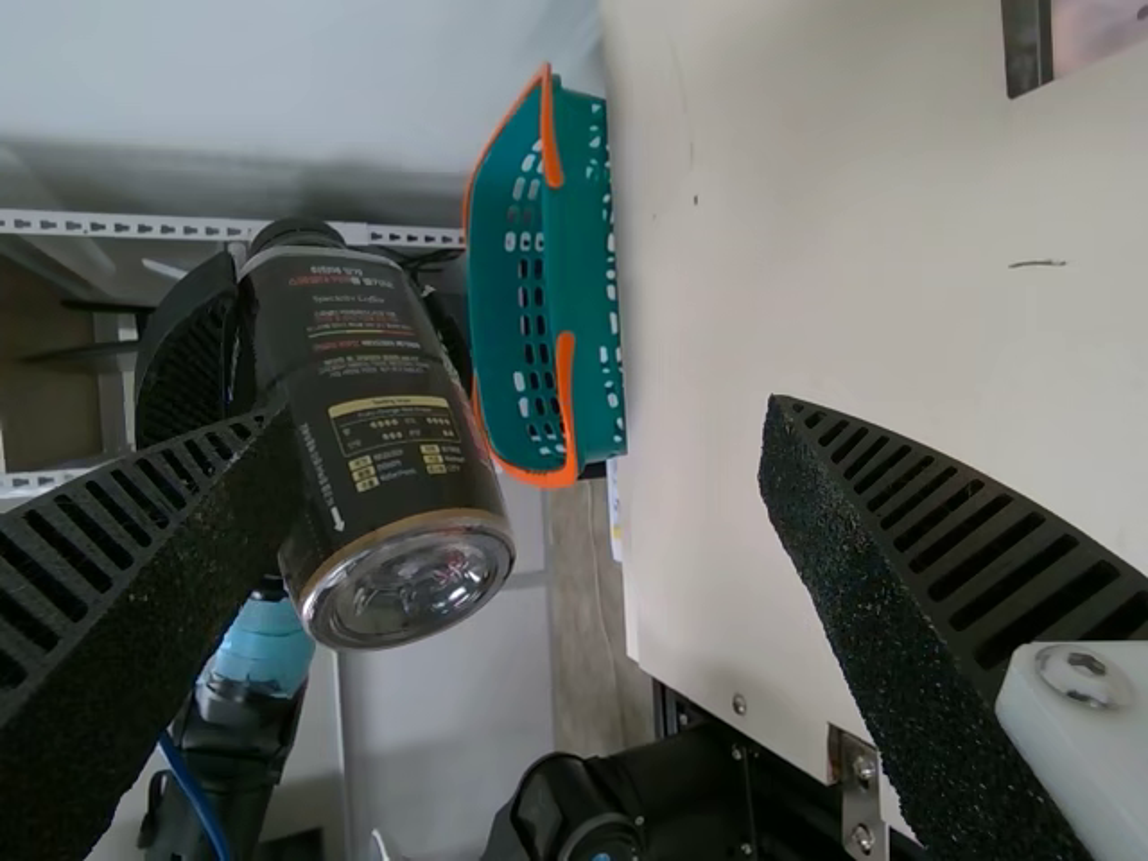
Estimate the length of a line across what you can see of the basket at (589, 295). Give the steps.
Physical span ≈ 38.2 cm
Edges: (529, 84), (554, 485)
Apparent span = √((554 - 529)² + (485 - 84)²) = 402 px
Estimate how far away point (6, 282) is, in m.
1.120
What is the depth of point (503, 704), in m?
2.960
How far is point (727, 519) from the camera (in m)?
0.497
